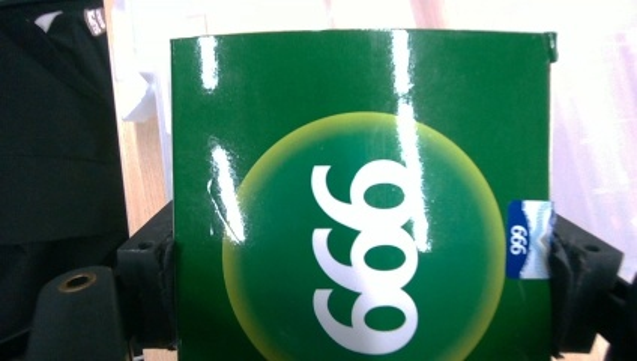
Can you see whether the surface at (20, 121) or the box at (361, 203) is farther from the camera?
The surface at (20, 121) sits farther back.

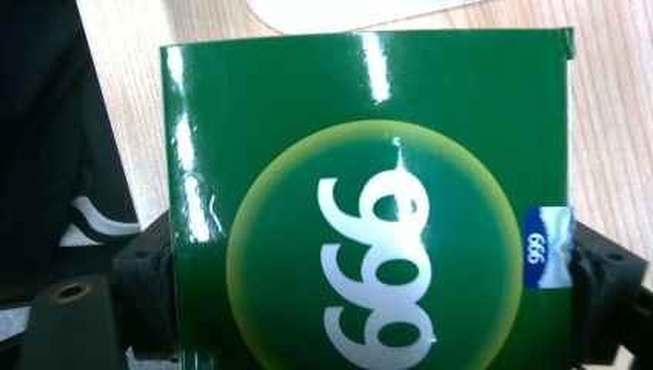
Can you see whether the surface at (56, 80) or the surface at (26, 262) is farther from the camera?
The surface at (26, 262) sits farther back.

